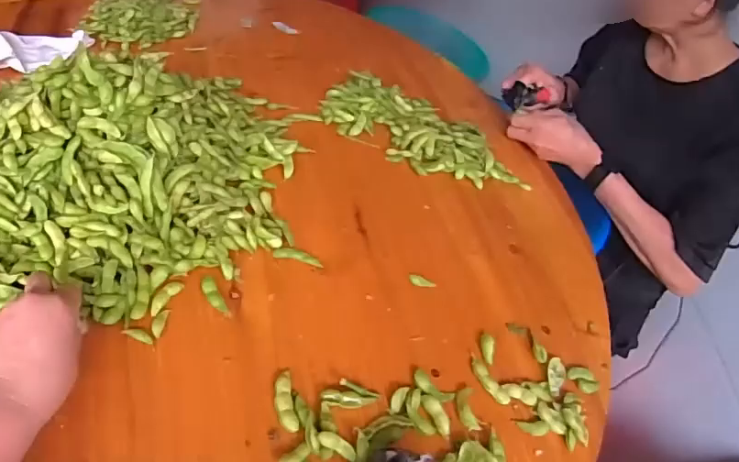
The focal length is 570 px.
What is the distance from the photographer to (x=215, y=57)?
82.2cm

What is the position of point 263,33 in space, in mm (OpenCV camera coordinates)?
(-165, -341, 916)

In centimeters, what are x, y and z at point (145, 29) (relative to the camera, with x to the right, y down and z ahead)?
(-34.1, -33.8, 82.5)

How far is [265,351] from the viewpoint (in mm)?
474

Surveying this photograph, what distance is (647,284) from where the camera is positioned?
95.1cm

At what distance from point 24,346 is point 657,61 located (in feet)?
3.067

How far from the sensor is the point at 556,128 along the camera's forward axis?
81.1 centimetres

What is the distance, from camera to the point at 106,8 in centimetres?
85.8

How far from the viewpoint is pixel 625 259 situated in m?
0.908

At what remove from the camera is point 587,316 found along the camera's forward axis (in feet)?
2.084

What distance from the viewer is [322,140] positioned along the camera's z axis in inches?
27.90

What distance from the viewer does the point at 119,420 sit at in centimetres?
38.9

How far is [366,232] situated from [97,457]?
361mm

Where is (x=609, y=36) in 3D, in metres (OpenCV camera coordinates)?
(0.471, -0.364, 0.953)
